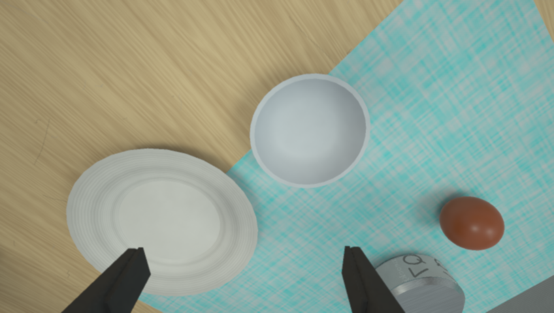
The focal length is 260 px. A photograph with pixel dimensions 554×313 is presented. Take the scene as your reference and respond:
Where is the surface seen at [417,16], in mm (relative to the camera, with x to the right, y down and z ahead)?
(90, -90, 170)

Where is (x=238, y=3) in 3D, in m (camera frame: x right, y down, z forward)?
(-0.023, -0.094, 0.162)

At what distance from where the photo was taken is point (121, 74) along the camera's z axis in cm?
17.5

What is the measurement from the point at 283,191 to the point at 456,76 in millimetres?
152

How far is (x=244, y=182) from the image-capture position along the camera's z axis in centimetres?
21.4

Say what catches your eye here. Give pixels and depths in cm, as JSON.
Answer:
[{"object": "bowl", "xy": [309, 130], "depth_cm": 19.4}, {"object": "ball", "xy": [472, 223], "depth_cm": 19.8}, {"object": "can", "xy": [422, 284], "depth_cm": 22.5}, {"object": "plate", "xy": [164, 219], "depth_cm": 22.0}]

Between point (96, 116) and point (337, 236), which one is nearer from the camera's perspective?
point (96, 116)

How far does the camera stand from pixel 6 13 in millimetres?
158

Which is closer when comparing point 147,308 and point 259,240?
point 259,240

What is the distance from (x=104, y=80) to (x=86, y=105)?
0.024 metres

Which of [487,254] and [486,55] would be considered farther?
[487,254]

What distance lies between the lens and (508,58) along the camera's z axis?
0.603 ft

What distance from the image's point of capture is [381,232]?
0.798 ft

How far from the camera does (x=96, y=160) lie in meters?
0.200

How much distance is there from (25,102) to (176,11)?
122mm

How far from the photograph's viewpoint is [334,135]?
0.196 m

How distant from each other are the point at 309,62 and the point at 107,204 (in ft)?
0.609

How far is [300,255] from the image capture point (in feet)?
0.820
